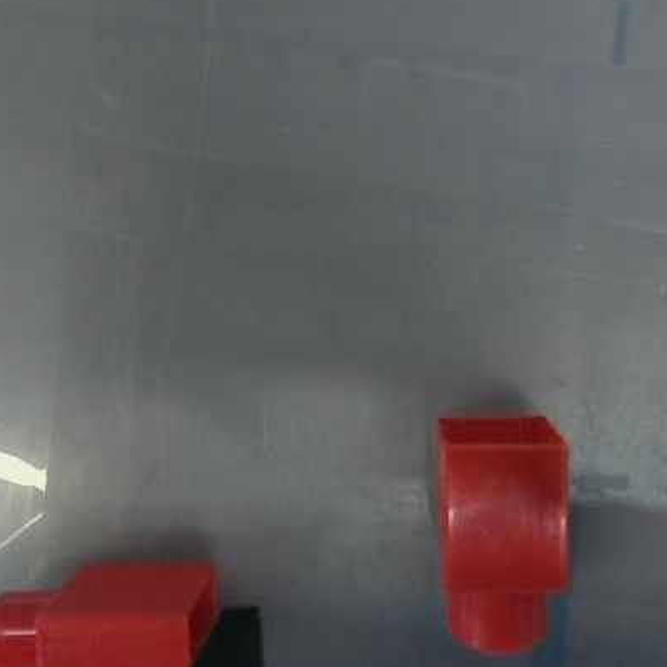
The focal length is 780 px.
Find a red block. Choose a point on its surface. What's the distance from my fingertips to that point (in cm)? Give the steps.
Where the fingertips would meet: pixel (489, 620), depth: about 16.0 cm
Red block: pixel (503, 546), depth: about 18.8 cm
Ahead = object depth - fingertip depth = 18.8 - 16.0 = 2.8 cm
Right of the fingertips: about 0.5 cm
Down from the fingertips: about -0.8 cm
Total distance = sqrt(ahead^2 + right^2 + down^2) = sqrt(2.8^2 + 0.5^2 + (-0.8)^2) = 3.0 cm
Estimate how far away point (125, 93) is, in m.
0.208
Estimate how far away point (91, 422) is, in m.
0.218
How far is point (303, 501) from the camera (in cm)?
22.3
